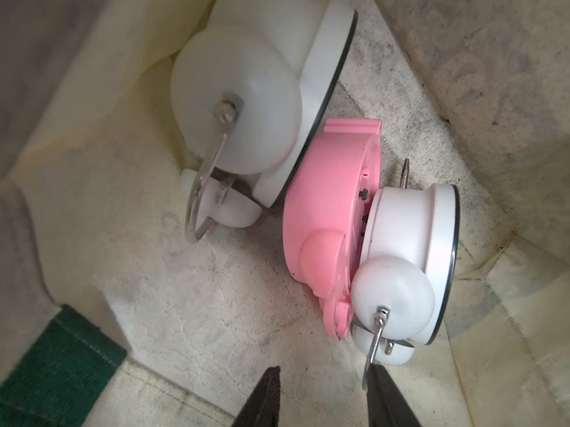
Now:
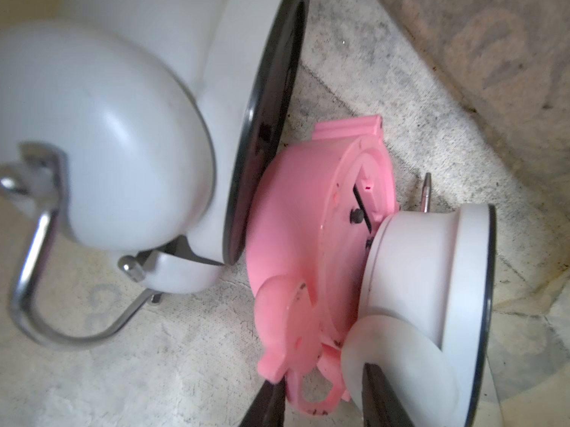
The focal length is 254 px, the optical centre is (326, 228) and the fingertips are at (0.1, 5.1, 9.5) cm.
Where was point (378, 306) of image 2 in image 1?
[380, 251]
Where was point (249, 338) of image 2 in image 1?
[271, 272]
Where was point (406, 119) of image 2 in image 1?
[398, 120]
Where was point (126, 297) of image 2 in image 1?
[182, 225]
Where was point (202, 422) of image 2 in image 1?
[237, 328]
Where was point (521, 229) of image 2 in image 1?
[472, 217]
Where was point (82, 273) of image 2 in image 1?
[161, 199]
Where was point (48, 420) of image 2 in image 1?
[142, 299]
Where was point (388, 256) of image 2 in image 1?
[386, 217]
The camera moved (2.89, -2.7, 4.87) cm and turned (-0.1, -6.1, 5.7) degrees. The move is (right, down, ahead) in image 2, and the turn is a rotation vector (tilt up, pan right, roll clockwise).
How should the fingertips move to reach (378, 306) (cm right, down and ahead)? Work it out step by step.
Match in image 1: (380, 251)
Lens distortion: small
With the camera's turn undone = (380, 251) rotated by (0.1, 6.1, -5.7) degrees = (411, 244)
Parallax in y = 244 - 306 = -62 px
Pixels from centre = 244 - 228 = 16 px
Depth = (focal length * move down - pixels from centre * move ahead) / parallax = (254 * (-2.7) - 16 * 4.87) / (-62) = (-685.8 - 77.92) / (-62) = -763.72 / (-62) = 12.3 cm
Right of the camera: about 2.5 cm
Down from the camera: about 3.5 cm
From the fingertips = (right, down, depth) - fingertips = (2.5, 3.5, 12.3) - (0.1, 5.1, 9.5) = (2.4, -1.6, 2.8) cm
Would the fingertips close on that exact spot? no
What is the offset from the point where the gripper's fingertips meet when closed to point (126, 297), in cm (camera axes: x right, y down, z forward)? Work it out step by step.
Match in image 1: (182, 225)
Lens distortion: small
With the camera's turn undone = (182, 225) rotated by (0.1, 6.1, -5.7) degrees = (216, 237)
Parallax in x = 216 - 126 = 90 px
Pixels from centre = 216 - 326 = -110 px
Depth = (focal length * move right - pixels from centre * move ahead) / parallax = (254 * 2.89 - (-110) * 4.87) / 90 = (734.06 - (-535.7)) / 90 = 1269.76 / 90 = 14.1 cm
Right of the camera: about -11.1 cm
Down from the camera: about 3.5 cm
From the fingertips = (right, down, depth) - fingertips = (-11.1, 3.5, 14.1) - (0.1, 5.1, 9.5) = (-11.2, -1.6, 4.6) cm
Would the fingertips close on that exact spot? no
